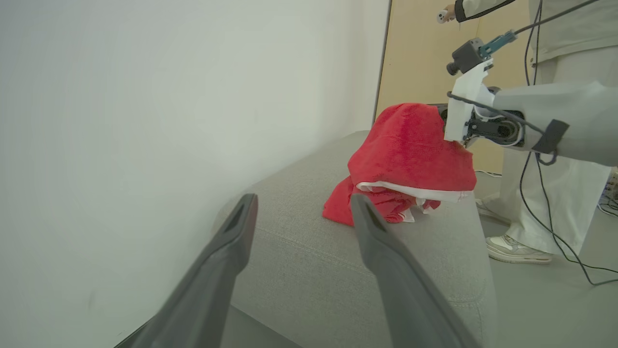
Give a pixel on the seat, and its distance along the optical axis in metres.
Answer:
(299, 251), 0.395 metres

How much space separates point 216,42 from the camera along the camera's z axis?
1.675 feet

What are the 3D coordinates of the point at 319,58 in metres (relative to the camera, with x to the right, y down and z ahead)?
(0.041, -0.429, 0.909)

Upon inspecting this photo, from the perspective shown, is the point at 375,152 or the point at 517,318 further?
the point at 517,318

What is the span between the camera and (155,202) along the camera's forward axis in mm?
482

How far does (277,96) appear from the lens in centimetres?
74.1

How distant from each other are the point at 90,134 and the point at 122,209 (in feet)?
0.489

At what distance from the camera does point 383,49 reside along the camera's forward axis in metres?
1.637

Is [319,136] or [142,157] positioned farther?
[319,136]

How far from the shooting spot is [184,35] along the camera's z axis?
44.6cm

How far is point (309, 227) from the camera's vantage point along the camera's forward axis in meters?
0.418

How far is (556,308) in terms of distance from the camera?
0.635 meters

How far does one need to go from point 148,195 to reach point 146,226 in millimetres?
68

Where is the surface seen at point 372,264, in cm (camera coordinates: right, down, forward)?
(2.3, 3.4, 8.4)

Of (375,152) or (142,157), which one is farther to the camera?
(142,157)

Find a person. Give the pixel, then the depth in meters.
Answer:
(555, 193), 0.730 meters

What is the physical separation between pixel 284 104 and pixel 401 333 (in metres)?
0.773

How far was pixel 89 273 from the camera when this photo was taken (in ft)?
1.316

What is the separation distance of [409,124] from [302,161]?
42.0 cm
